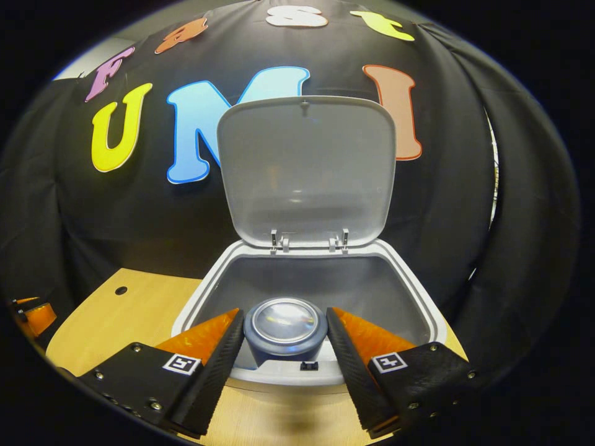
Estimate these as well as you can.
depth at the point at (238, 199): 22 centimeters
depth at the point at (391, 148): 19 centimeters
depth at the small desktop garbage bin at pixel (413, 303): 15 centimeters
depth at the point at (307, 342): 10 centimeters
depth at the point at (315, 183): 21 centimeters
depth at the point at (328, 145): 19 centimeters
